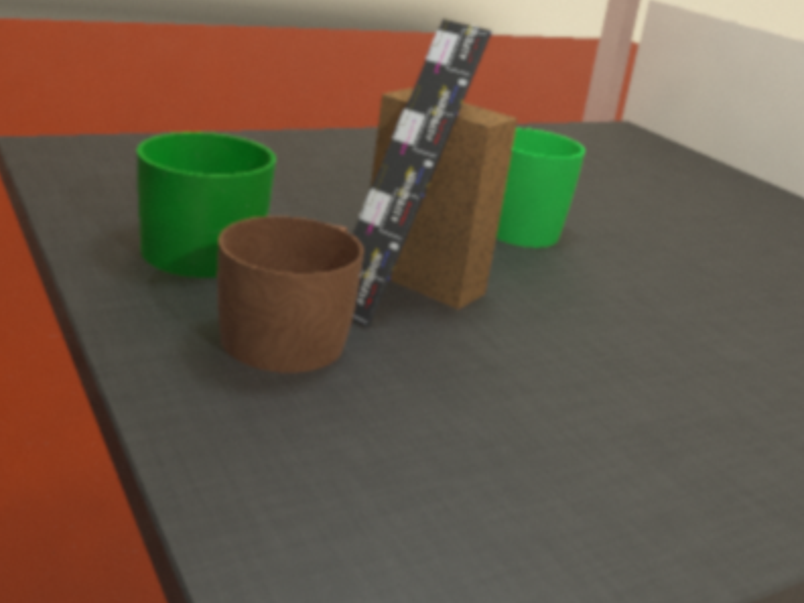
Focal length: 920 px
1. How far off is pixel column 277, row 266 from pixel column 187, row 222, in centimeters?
about 8 centimeters
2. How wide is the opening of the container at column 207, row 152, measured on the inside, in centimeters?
about 10 centimeters
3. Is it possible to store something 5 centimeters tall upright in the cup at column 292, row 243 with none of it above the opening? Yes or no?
yes
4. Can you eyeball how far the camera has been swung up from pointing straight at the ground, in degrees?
about 64 deg
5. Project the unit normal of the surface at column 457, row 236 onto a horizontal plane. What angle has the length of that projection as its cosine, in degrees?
about 0 deg
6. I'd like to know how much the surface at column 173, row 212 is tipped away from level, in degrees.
about 87 deg
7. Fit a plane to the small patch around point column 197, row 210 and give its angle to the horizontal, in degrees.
about 87 deg
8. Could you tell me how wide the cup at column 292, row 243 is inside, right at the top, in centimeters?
about 9 centimeters
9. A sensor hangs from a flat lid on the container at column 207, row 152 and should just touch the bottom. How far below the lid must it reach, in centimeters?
about 8 centimeters
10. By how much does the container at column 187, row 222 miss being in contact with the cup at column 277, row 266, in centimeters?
about 5 centimeters
